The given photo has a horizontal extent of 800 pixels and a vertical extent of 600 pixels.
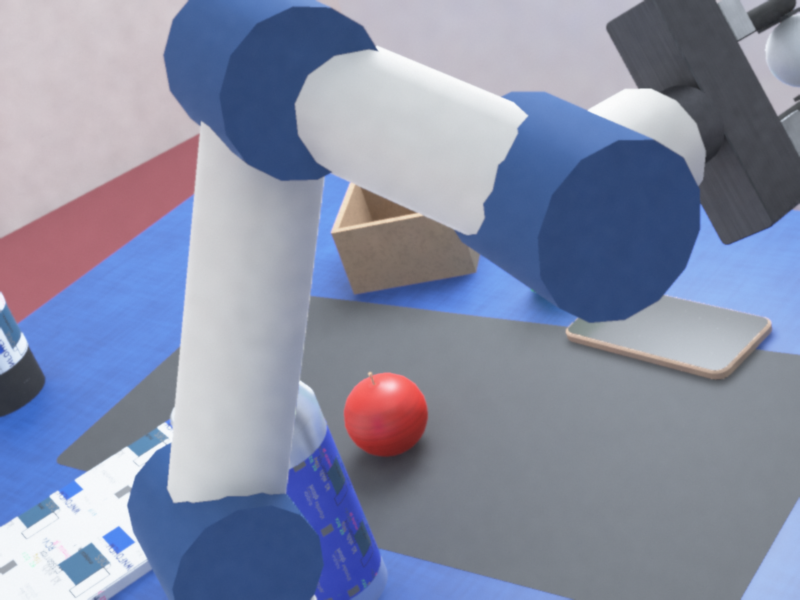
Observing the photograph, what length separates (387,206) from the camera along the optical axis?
131.1cm

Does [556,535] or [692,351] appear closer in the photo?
[556,535]

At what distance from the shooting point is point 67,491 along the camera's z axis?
1.10 meters

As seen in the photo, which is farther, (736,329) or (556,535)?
(736,329)

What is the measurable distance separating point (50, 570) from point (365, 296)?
0.38 metres

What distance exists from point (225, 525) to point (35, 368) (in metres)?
0.67

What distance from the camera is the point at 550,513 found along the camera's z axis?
921mm

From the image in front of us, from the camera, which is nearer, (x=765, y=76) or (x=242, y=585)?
(x=242, y=585)

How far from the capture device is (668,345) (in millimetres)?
1025

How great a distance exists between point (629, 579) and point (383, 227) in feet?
1.50

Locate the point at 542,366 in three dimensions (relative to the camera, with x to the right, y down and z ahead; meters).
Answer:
(0.110, 0.051, 1.066)

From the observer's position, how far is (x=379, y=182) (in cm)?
59.2

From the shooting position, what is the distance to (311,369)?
1165 millimetres

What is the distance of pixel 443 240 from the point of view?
120.5 cm

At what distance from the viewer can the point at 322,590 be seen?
87.9 cm

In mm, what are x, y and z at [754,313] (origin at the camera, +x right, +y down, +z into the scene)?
(268, 10, 1042)

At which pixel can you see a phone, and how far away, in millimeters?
(679, 336), 1031 millimeters

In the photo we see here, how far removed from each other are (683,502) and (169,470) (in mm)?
364
